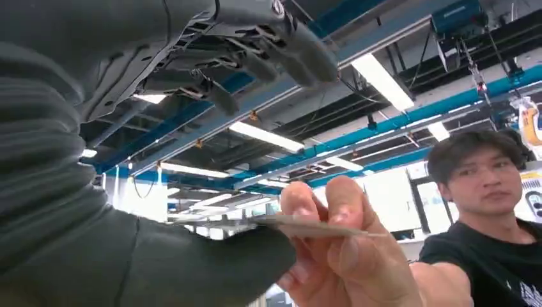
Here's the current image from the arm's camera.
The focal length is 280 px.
What's the z-distance of the spot at column 121, row 205 from the camera, in m?
Answer: ~4.12 m
